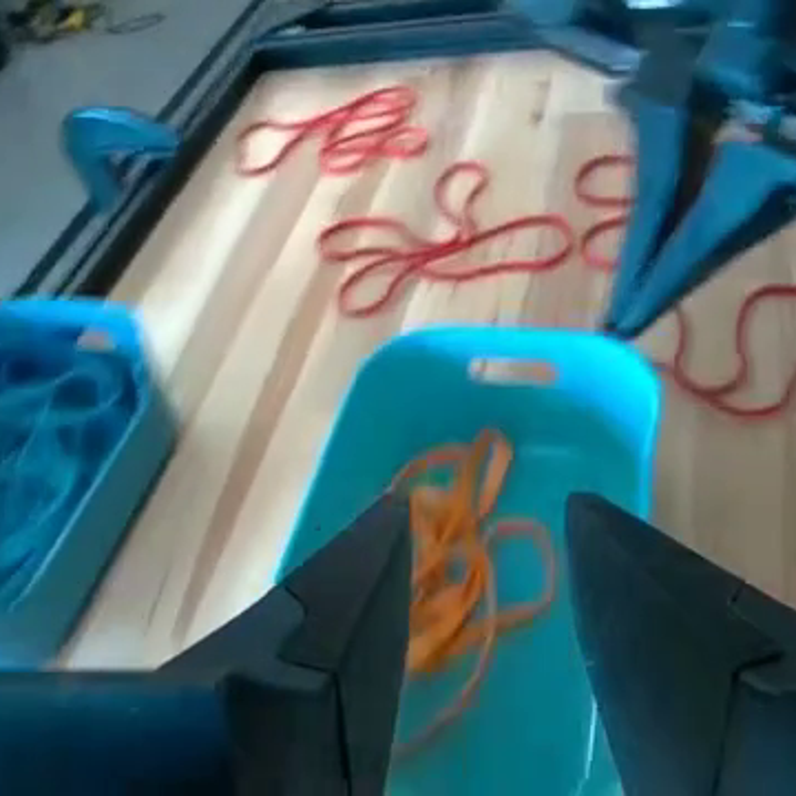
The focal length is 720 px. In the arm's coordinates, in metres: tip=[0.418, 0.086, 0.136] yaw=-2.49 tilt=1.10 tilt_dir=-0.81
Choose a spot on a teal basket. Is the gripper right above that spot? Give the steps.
Teal basket: pixel (483, 467)
Going straight down, the gripper lands at: (565, 780)
Error right in the picture ~ -0.018 m
Error up in the picture ~ 0.109 m
Picture right, in the arm's axes = (cos(yaw), sin(yaw)) = (cos(-2.49), sin(-2.49)) = (-0.795, -0.606)
Picture up, in the arm's axes = (-sin(yaw), cos(yaw)) = (0.606, -0.795)
Move = error right * picture right + error up * picture up = -0.018 * (-0.795, -0.606) + 0.109 * (0.606, -0.795) = (0.080, -0.076) m
New position = tip + move = (0.418, 0.086) + (0.080, -0.076) = (0.498, 0.010) m
Length of the move = sqrt(0.080**2 + (-0.076)**2) = 0.110 m
Lined up (within 0.02 m)? 0.110 >= 0.02, so no
